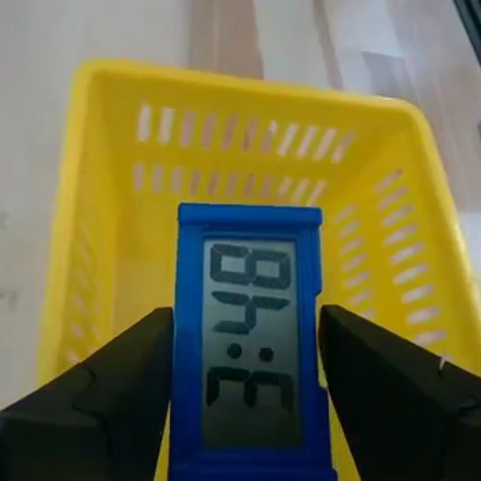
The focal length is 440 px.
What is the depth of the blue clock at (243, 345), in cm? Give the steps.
Real size ~ 3.1 cm
Edges: (174, 345), (315, 345)
Size in the image = 315 - 174 = 141 px
Distance from the camera = focal length * real size / size in the image = 440 * 3.1 / 141 = 9.7 cm
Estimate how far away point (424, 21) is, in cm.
27.7
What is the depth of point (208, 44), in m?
0.226
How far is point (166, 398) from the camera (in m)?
0.091
